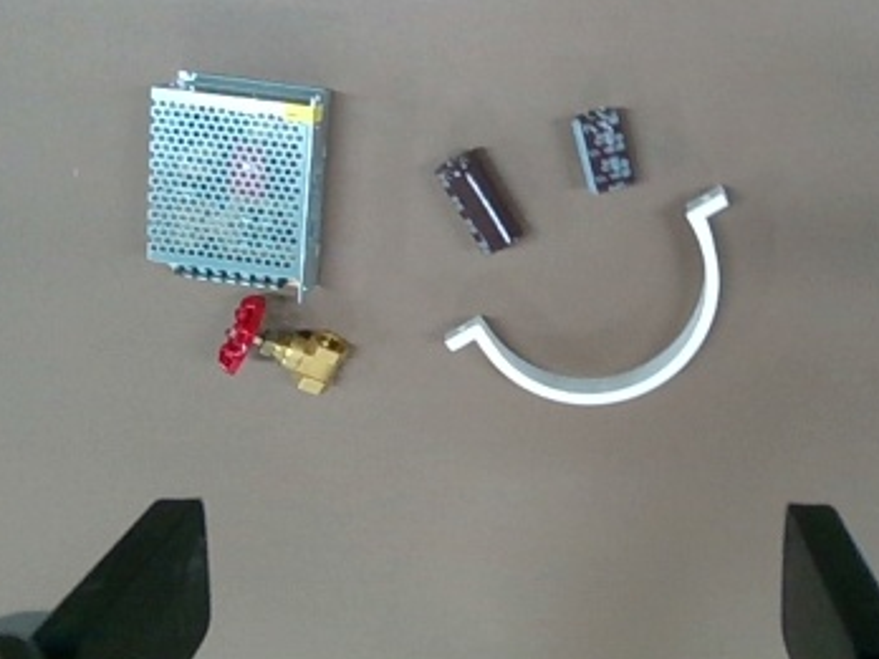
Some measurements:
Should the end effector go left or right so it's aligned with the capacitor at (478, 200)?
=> left
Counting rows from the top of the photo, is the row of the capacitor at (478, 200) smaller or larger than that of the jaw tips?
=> smaller
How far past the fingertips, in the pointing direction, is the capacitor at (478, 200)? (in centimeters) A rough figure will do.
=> 44 cm
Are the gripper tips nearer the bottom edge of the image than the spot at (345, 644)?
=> no
